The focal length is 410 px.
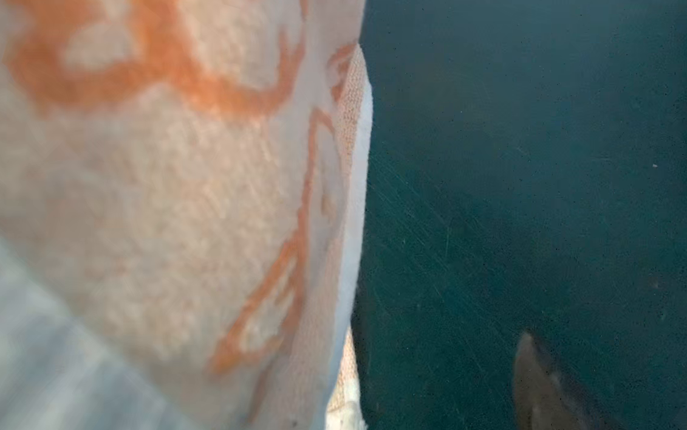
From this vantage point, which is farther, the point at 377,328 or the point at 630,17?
the point at 630,17

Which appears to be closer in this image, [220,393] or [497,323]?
[220,393]

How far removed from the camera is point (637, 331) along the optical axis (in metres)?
0.178

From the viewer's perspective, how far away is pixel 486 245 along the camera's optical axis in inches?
7.57

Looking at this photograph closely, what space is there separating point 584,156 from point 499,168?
0.042 meters

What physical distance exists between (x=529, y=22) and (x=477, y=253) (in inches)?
5.15

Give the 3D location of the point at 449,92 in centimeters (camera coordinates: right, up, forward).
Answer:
(5.8, 6.3, 21.2)

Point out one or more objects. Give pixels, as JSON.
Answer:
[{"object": "towel", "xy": [88, 44]}]

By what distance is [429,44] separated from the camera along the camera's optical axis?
221 millimetres

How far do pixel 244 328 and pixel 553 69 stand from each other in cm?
21.0

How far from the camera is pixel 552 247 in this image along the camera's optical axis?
18.9cm

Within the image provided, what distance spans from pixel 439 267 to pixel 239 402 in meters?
0.133

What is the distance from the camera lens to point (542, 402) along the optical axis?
0.256ft

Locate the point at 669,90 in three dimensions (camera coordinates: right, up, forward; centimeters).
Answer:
(17.1, 6.1, 20.0)

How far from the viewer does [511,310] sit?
0.185m

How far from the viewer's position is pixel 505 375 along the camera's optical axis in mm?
89

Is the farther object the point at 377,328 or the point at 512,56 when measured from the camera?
the point at 512,56

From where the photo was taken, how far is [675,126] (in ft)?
0.640
